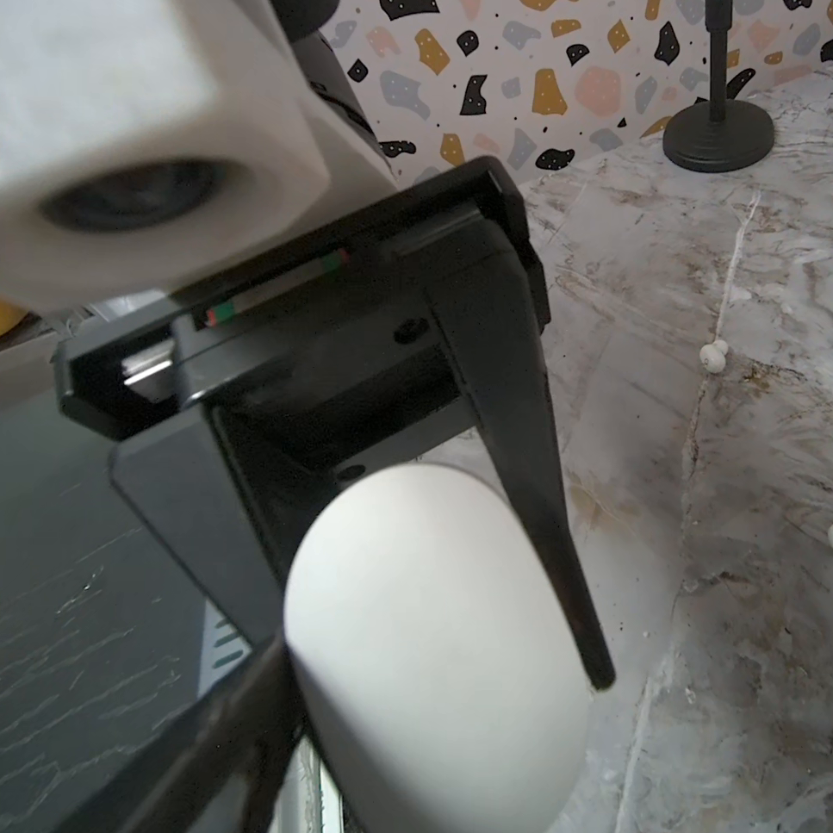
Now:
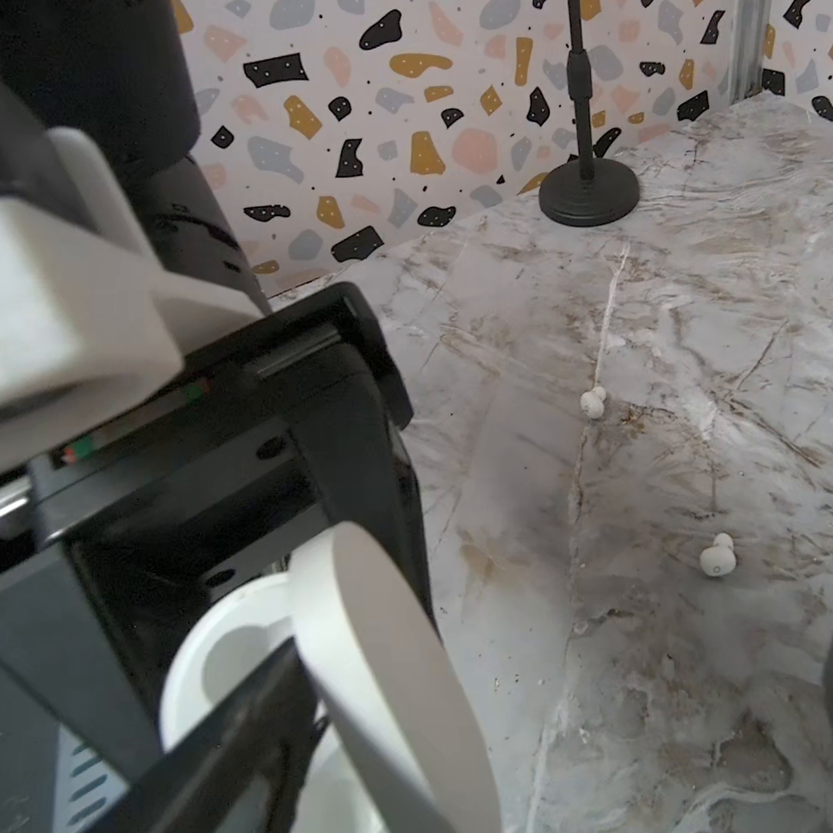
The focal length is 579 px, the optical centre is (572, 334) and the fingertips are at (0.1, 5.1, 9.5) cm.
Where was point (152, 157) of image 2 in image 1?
[293, 1]
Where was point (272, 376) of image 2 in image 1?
[411, 254]
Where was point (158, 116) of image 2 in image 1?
out of view
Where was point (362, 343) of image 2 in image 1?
[506, 224]
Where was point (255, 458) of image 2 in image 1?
[393, 341]
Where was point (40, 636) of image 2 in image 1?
[182, 499]
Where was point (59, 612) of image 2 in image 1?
[199, 476]
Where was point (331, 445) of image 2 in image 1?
[473, 331]
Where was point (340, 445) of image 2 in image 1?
[482, 332]
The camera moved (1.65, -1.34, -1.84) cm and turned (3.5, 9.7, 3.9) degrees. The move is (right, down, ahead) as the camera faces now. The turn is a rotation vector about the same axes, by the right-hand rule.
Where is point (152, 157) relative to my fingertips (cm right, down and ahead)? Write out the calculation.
Same point in image 1: (293, 1)
Lens distortion: small, but non-square pixels can throw off triangulation
Estimated depth ≈ 15.3 cm
Right of the camera ≈ -11.1 cm
Down from the camera ≈ -4.4 cm
Offset = (right, down, depth) − fingertips = (-11.1, -4.4, 15.3) − (0.1, 5.1, 9.5) = (-11.2, -9.5, 5.8) cm
If I closed now, would that point be between the fingertips? no
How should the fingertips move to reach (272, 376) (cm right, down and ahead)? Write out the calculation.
Same point in image 1: (411, 254)
Lens distortion: small, but non-square pixels can throw off triangulation
Estimated depth ≈ 13.7 cm
Right of the camera = (x − centre x) × depth ÷ focal length = (272 − 572) × 13.7 ÷ 579 = -7.1 cm
Down from the camera = (y − centre y) × depth ÷ focal length = (376 − 334) × 13.7 ÷ 579 = 1.0 cm
Offset = (right, down, depth) − fingertips = (-7.1, 1.0, 13.7) − (0.1, 5.1, 9.5) = (-7.2, -4.1, 4.2) cm
If I closed now, would that point be between the fingertips? no
